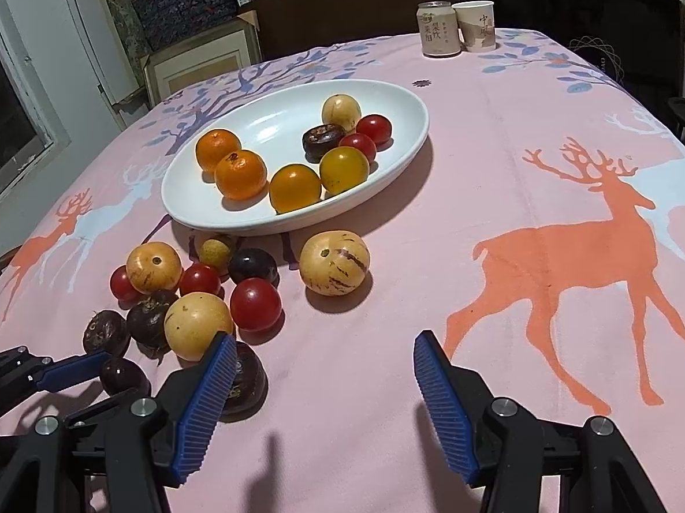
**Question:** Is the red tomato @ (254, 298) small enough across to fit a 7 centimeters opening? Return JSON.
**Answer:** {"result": true}

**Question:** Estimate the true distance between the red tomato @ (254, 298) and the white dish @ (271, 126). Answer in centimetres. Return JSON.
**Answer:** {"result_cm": 26.8}

